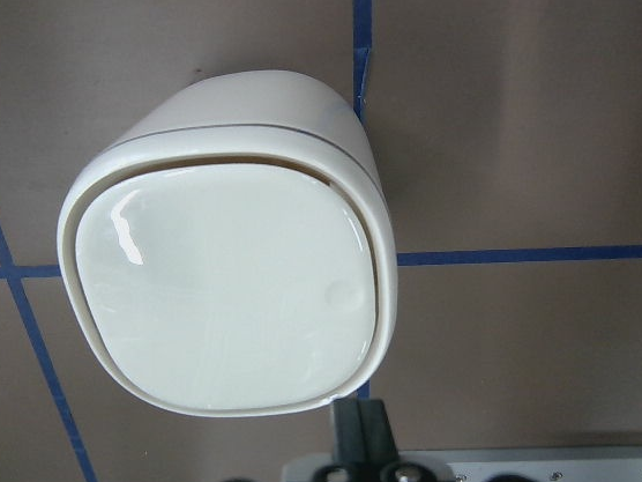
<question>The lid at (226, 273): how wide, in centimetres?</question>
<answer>Approximately 11.0 cm.</answer>
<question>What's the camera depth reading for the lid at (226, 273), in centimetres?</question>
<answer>It's 19.4 cm away.</answer>
